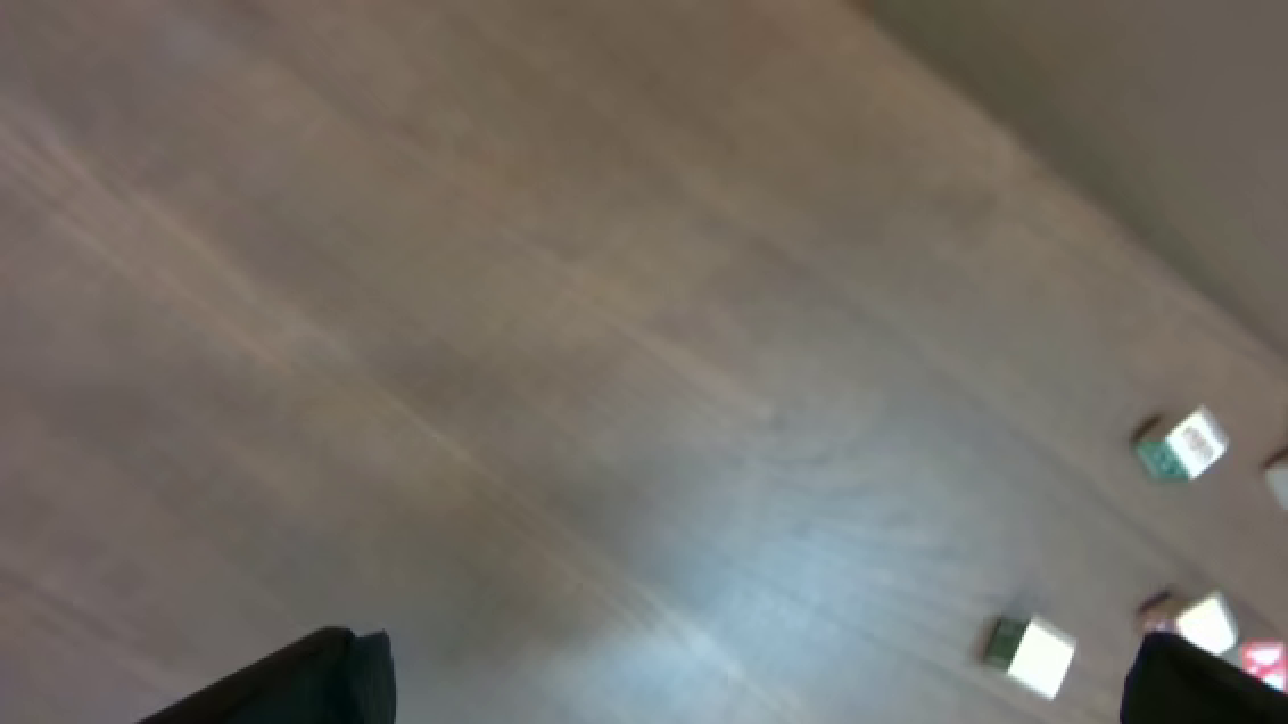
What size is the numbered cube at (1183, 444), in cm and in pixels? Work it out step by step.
Actual size ≈ 4.9 cm
Endpoints: (1147, 470), (1216, 421)
Apparent size = sqrt((1216 - 1147)^2 + (470 - 421)^2) = 85 px
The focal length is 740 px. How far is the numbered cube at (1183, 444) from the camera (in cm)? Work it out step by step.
Depth = focal length * actual size / apparent size = 740 * 4.9 / 85 = 42.7 cm
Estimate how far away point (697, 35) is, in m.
0.46
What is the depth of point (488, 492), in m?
0.39
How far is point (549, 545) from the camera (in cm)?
39.2
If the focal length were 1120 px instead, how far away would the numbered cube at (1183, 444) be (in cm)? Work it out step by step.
Depth = focal length * actual size / apparent size = 1120 * 4.9 / 85 = 64.6 cm
